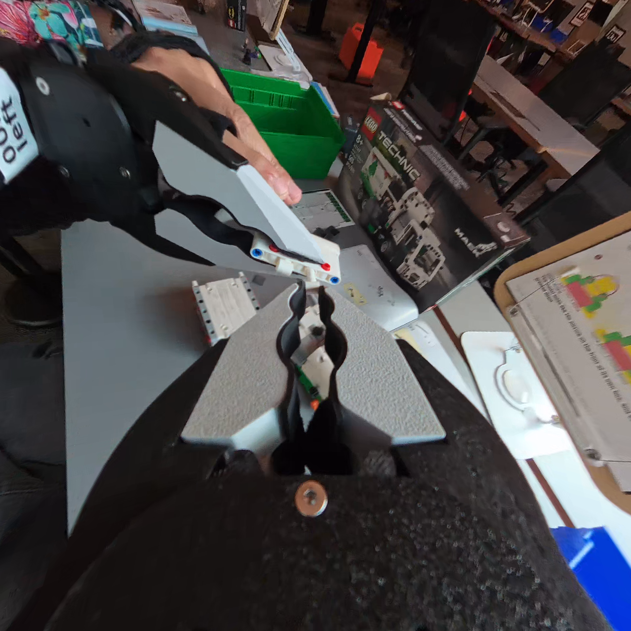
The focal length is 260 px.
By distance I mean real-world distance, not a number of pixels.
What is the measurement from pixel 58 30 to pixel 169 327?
0.823 meters

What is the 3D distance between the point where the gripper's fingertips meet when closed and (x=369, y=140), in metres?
0.475

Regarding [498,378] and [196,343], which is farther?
[498,378]

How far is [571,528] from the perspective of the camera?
32.2 cm

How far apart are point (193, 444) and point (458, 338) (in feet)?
1.810

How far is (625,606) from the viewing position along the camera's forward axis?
0.298 m

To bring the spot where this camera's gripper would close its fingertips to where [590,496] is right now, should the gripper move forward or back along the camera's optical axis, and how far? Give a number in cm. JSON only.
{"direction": "forward", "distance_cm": 28.4}

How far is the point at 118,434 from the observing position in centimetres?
29.7

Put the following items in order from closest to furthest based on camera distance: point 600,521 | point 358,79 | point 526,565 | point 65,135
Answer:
point 526,565, point 65,135, point 600,521, point 358,79

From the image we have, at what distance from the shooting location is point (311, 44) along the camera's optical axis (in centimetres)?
322.0

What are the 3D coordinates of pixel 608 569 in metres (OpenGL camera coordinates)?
(0.338, -0.293, -0.305)

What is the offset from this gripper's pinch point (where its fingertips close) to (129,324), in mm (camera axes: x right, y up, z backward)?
(-248, -27, -203)

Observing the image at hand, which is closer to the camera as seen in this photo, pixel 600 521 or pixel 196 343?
pixel 196 343

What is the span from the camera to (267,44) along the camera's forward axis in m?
1.076

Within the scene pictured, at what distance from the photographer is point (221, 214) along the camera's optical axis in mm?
168

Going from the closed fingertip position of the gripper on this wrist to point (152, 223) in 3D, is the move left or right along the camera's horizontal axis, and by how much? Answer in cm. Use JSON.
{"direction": "left", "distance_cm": 9.7}

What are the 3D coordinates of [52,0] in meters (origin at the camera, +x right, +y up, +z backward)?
(-0.595, 0.713, -0.600)

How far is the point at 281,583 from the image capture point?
40 millimetres

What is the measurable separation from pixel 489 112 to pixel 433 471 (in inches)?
85.86

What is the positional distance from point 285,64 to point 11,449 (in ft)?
4.488

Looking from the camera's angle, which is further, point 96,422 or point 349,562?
point 96,422

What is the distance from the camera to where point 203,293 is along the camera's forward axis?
1.135 ft

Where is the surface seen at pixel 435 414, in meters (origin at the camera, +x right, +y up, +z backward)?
(0.031, -0.026, -0.069)

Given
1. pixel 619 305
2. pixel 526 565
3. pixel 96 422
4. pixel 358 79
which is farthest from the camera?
pixel 358 79

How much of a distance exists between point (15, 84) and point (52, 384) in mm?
437

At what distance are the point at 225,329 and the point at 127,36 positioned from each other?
24.8cm

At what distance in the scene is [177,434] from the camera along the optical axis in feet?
0.212
